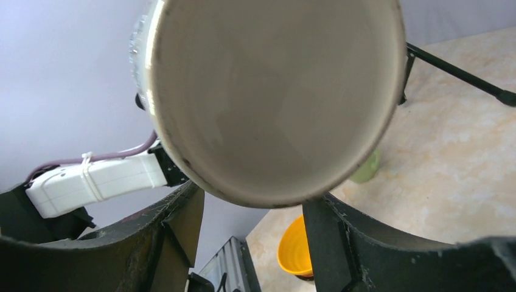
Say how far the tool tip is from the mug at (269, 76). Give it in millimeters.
~91 mm.
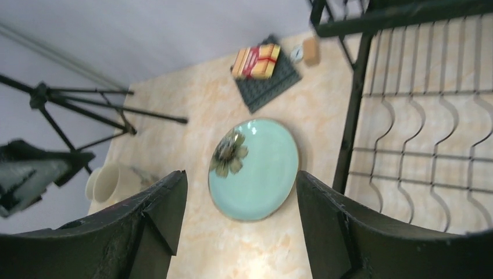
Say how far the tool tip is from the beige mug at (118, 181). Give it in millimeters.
~430 mm.
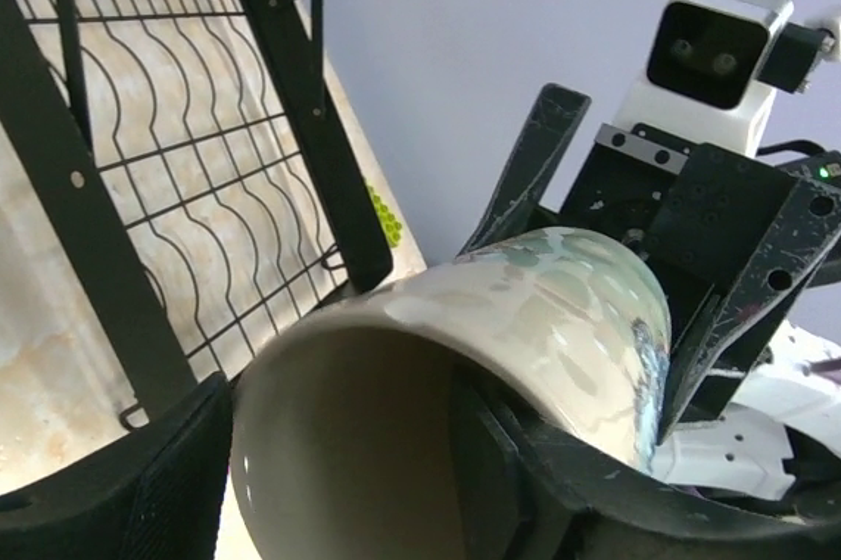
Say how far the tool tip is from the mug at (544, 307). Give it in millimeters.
~47 mm.
